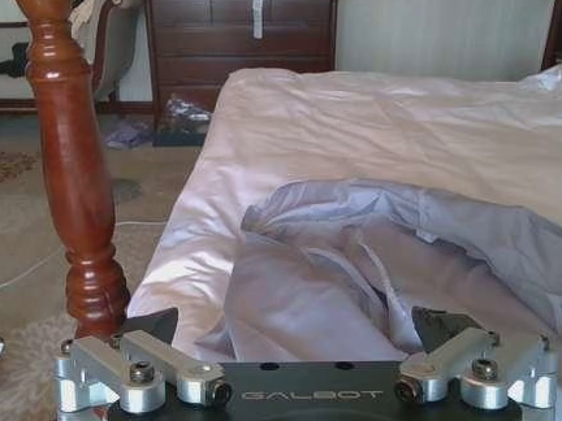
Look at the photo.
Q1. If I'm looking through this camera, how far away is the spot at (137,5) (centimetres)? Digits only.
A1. 300.7

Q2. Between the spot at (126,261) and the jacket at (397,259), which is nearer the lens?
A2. jacket at (397,259)

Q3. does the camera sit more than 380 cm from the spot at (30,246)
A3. No

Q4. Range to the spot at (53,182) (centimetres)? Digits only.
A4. 73.2

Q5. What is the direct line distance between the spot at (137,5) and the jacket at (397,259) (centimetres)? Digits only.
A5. 288.6

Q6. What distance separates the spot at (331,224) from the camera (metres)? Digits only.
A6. 0.679

